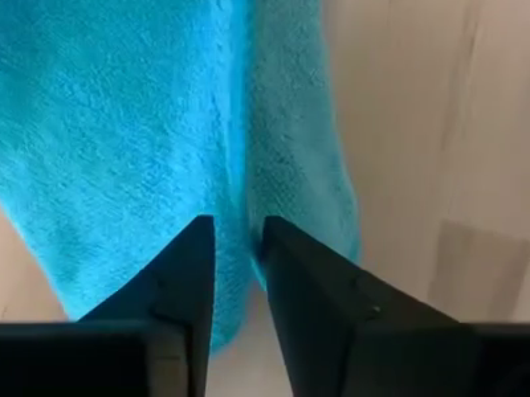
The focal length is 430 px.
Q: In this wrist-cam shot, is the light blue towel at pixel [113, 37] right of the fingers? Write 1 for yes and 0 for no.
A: 0
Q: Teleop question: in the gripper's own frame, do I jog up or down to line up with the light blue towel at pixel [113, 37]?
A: up
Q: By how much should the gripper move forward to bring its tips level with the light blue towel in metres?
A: 0.054
